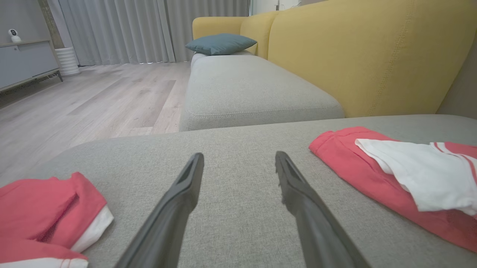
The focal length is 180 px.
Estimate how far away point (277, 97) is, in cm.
60.7
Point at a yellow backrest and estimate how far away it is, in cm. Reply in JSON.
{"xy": [372, 56], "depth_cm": 54.0}
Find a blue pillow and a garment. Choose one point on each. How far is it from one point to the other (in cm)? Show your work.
Blue pillow: at (220, 42), depth ≈ 151.1 cm
Garment: at (389, 178), depth ≈ 20.5 cm
Gap across the image ≈ 93.6 cm
Depth gap = 151.1 - 20.5 = 130.6 cm
Straight-line distance = √(gap across the image² + depth gap²) = √(93.6² + 130.6²) = 160.7 cm
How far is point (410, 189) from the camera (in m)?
0.17
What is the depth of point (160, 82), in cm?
214.5
